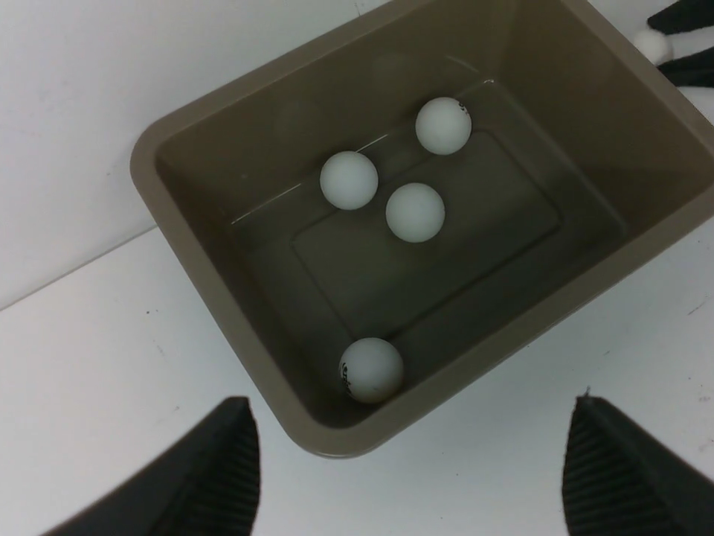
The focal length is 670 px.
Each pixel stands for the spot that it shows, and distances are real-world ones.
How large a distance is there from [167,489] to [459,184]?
0.429 meters

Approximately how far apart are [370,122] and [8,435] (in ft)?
1.019

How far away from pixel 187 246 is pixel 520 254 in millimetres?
227

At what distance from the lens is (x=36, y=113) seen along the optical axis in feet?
1.174

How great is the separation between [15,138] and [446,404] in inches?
11.28

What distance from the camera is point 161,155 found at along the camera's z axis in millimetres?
401

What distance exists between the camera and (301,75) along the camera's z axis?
0.412 metres

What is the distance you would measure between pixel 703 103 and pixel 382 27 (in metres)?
0.272

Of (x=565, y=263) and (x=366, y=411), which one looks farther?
(x=565, y=263)

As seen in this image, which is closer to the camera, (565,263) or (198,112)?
(198,112)

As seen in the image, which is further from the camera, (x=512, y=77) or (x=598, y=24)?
(x=512, y=77)

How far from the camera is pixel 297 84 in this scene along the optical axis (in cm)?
41.5

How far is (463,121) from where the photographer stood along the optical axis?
47.5 centimetres

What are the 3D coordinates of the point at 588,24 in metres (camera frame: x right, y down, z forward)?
(0.151, -0.159, 0.433)

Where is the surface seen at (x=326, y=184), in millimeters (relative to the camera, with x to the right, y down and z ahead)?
(-21, -58, 468)

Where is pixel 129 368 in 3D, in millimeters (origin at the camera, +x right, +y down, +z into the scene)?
(-146, 65, 444)

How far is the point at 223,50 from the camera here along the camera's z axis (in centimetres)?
39.4

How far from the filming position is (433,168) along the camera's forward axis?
49.9 cm

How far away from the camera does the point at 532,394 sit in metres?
0.424

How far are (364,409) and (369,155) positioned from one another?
193 millimetres

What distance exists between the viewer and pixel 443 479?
0.406 meters

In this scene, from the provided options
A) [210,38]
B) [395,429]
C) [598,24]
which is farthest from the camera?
[598,24]

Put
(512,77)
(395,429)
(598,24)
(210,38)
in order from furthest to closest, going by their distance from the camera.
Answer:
(512,77)
(598,24)
(210,38)
(395,429)
